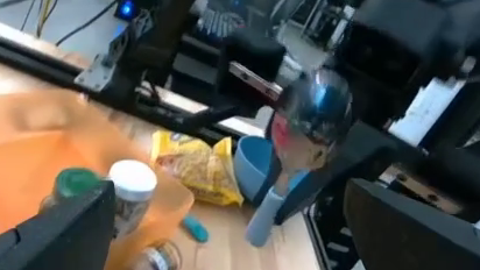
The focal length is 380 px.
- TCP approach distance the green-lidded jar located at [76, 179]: 184 millimetres
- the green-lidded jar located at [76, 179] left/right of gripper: left
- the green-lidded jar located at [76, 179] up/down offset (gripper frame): 92 millimetres down
